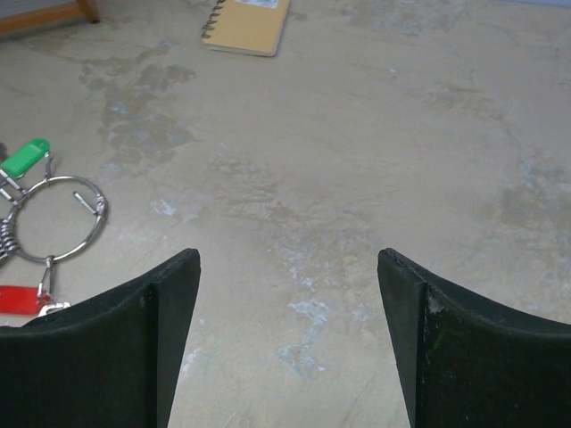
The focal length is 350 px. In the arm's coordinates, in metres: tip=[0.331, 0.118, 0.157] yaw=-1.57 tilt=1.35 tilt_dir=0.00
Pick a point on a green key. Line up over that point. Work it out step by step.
Green key: pixel (34, 149)
Where the gripper would land: (290, 319)
Gap right in the image ≈ -0.250 m
Gap up in the image ≈ 0.159 m
Image right, in the arm's axes = (cos(yaw), sin(yaw)) = (cos(-1.57), sin(-1.57)) = (0.001, -1.000)
Image up, in the arm's axes = (-sin(yaw), cos(yaw)) = (1.000, 0.001)
Move = gap right × image right + gap up × image up = -0.250 × (0.001, -1.000) + 0.159 × (1.000, 0.001) = (0.159, 0.250) m
Goal = tip + move = (0.331, 0.118) + (0.159, 0.250) = (0.490, 0.368) m
Length of the move = √(0.159² + 0.250²) = 0.296 m
Lined up to begin with (within 0.02 m)? 0.296 ≥ 0.02, so no
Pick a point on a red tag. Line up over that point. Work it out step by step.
Red tag: pixel (19, 300)
Where the gripper would land: (290, 319)
Gap right in the image ≈ -0.217 m
Gap up in the image ≈ 0.012 m
Image right, in the arm's axes = (cos(yaw), sin(yaw)) = (cos(-1.57), sin(-1.57)) = (0.001, -1.000)
Image up, in the arm's axes = (-sin(yaw), cos(yaw)) = (1.000, 0.001)
Move = gap right × image right + gap up × image up = -0.217 × (0.001, -1.000) + 0.012 × (1.000, 0.001) = (0.012, 0.217) m
Goal = tip + move = (0.331, 0.118) + (0.012, 0.217) = (0.343, 0.335) m
Length of the move = √(0.012² + 0.217²) = 0.217 m
Lined up to begin with (within 0.02 m)? 0.217 ≥ 0.02, so no
